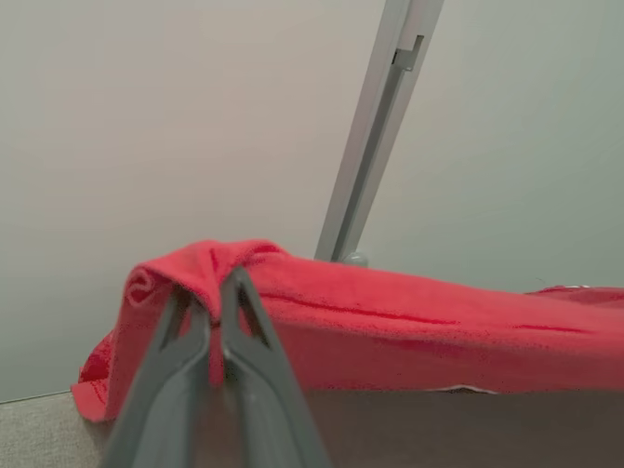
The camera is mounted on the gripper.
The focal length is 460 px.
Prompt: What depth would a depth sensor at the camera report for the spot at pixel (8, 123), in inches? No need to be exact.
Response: Approximately 13 inches

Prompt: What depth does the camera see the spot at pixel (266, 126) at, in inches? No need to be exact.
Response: Approximately 17 inches

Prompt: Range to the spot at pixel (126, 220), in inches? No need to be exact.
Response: Approximately 16 inches

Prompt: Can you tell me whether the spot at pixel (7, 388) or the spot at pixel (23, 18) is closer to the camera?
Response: The spot at pixel (23, 18)

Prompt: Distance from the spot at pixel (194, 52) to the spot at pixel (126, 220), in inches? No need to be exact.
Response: Approximately 7 inches

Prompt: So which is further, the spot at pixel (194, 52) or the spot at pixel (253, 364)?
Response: The spot at pixel (194, 52)

